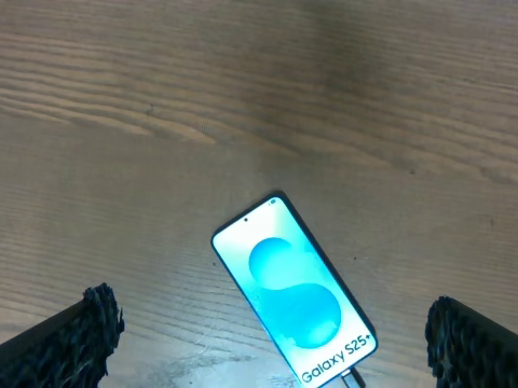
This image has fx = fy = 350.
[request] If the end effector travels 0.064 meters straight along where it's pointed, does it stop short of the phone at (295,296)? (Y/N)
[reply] Y
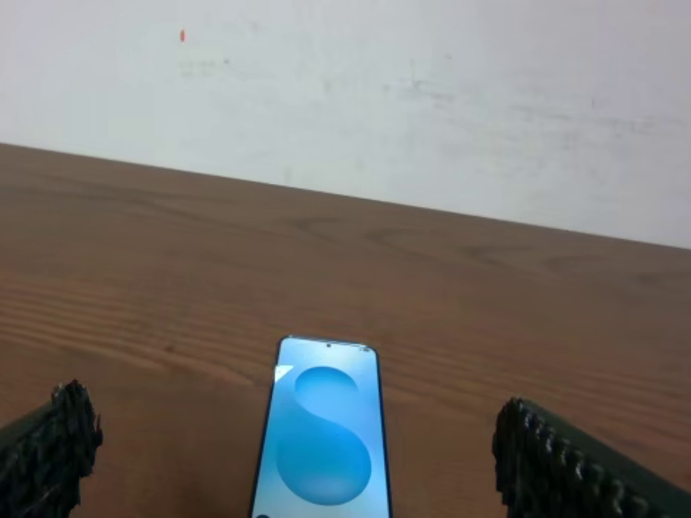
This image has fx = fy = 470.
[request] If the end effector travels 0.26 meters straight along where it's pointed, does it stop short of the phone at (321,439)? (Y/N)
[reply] N
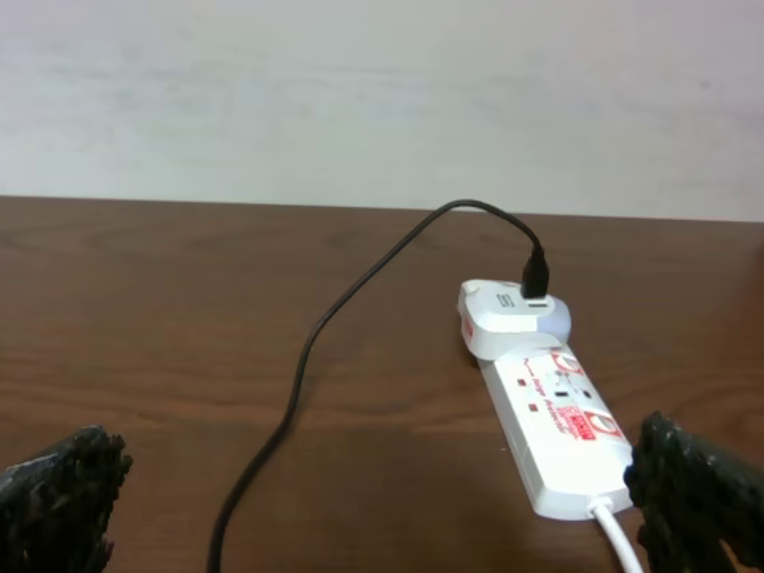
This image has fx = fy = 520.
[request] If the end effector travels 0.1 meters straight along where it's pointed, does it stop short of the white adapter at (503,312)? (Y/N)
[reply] Y
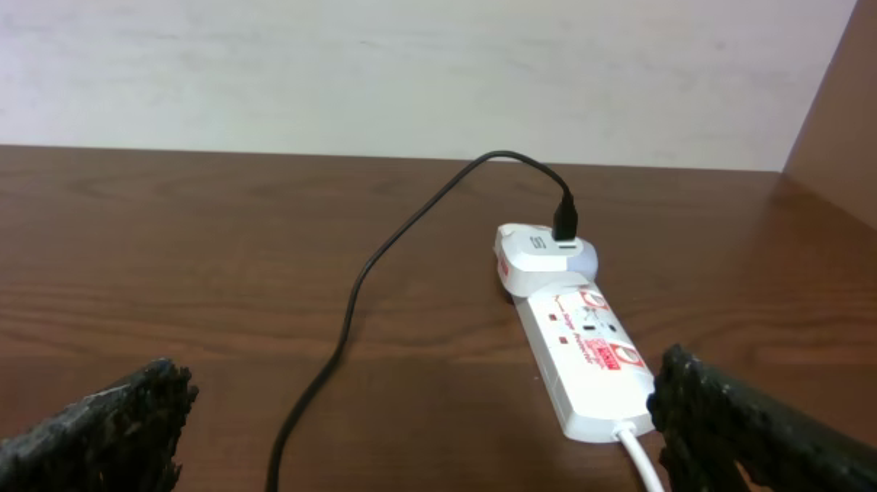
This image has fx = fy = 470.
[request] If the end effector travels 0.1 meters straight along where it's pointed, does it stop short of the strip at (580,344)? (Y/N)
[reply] Y
